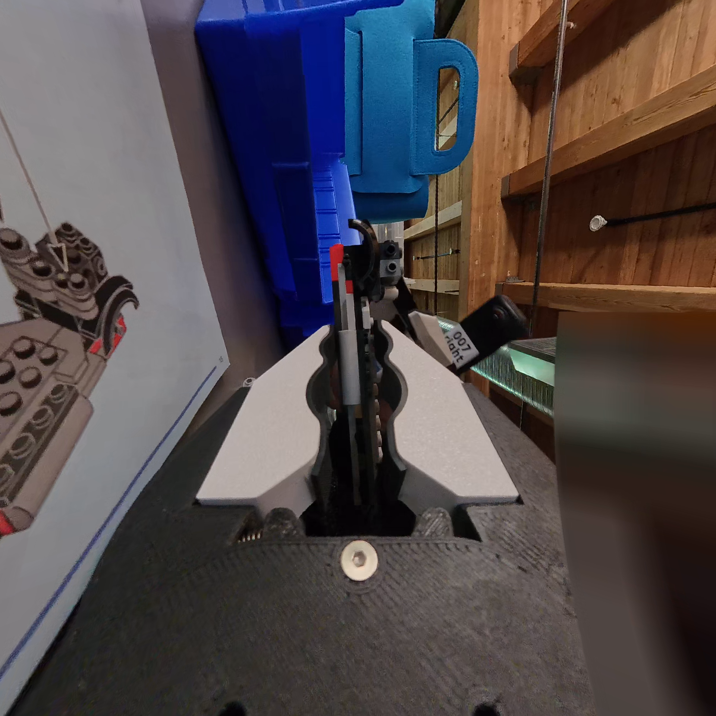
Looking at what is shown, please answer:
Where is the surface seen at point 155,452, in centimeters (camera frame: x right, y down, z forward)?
(-5.5, 2.5, 8.1)

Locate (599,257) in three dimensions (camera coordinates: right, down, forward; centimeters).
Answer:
(222.9, -93.2, 277.7)

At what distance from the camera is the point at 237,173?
211 millimetres

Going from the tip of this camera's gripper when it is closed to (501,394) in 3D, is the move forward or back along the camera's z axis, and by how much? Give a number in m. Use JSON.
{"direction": "forward", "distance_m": 4.097}

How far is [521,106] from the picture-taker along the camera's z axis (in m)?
3.446

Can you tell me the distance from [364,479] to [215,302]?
4.25 inches

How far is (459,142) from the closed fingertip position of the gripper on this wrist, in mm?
510

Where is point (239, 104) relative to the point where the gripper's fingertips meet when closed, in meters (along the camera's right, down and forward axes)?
(-0.066, -0.125, 0.015)

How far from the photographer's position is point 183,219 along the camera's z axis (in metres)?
0.112

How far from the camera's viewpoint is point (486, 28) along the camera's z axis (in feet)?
10.546

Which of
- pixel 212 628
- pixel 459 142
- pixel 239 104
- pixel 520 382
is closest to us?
pixel 212 628

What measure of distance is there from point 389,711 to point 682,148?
339.0 cm

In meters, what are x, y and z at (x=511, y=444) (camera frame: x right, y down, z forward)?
(0.039, 0.022, 0.075)

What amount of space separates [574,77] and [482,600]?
14.555ft

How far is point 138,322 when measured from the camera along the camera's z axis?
79 mm

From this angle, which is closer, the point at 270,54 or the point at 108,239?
the point at 108,239

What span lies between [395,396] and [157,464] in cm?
7.2

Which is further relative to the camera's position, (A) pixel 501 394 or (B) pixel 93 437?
(A) pixel 501 394

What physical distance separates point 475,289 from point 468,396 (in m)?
4.241

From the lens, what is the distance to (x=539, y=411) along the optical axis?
324.3 centimetres

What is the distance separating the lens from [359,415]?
13.7cm

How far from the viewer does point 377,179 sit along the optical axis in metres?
0.512

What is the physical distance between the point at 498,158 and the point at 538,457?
4.539 m

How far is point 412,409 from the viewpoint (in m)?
0.086

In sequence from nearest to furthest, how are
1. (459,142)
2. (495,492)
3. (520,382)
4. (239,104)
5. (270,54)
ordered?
1. (495,492)
2. (270,54)
3. (239,104)
4. (459,142)
5. (520,382)

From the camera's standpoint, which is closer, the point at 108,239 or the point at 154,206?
the point at 108,239

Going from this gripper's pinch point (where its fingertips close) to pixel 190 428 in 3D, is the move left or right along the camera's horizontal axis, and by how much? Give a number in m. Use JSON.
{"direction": "left", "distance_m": 0.060}
